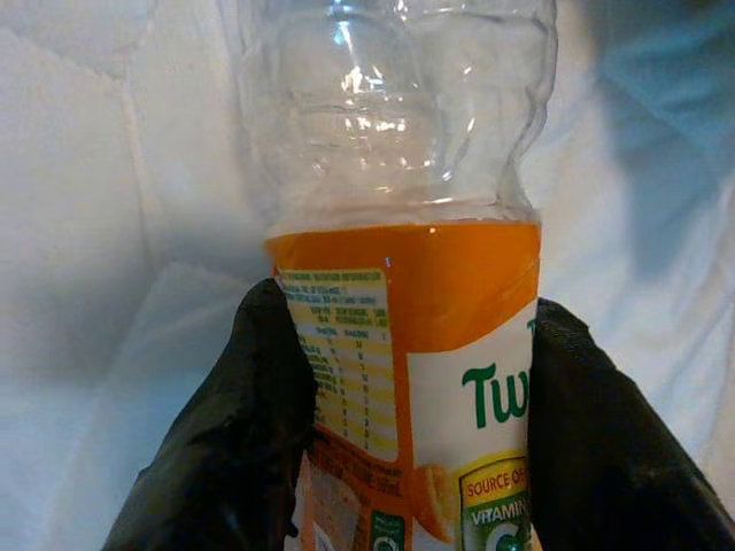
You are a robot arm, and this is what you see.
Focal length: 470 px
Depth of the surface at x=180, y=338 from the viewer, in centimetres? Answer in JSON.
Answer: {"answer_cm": 9.9}
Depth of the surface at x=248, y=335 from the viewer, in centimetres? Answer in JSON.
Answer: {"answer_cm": 7.4}
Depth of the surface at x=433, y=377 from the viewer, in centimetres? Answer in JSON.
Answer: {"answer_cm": 6.4}
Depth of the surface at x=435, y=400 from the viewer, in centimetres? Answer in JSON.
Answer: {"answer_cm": 6.4}
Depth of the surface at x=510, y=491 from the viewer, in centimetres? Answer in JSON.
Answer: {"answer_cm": 7.0}
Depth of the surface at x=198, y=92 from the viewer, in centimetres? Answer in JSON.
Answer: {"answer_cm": 9.4}
